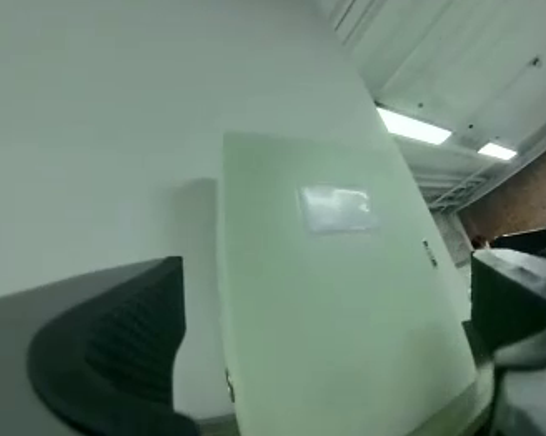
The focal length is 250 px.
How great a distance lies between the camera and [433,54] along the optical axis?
1639mm

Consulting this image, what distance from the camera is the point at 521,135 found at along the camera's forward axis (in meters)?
3.160

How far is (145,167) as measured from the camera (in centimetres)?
31.6

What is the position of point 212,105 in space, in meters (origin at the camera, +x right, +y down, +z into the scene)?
(-0.110, -0.183, 0.401)

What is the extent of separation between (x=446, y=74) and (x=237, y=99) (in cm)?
262.0

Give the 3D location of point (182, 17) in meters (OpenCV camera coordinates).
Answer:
(-0.247, -0.453, 0.479)

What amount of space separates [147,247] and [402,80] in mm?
2525

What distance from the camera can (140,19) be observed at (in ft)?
1.387

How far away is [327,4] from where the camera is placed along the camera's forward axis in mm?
1251

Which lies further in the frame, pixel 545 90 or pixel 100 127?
pixel 545 90

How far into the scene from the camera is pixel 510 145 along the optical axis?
347.8 centimetres

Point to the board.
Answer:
(328, 331)

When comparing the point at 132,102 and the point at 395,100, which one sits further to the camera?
the point at 395,100

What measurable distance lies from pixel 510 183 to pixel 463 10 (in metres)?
4.684

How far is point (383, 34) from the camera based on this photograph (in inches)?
57.91

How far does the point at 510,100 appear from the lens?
2.234m

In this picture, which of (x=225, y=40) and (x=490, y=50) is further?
(x=490, y=50)

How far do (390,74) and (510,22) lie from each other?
144.0cm
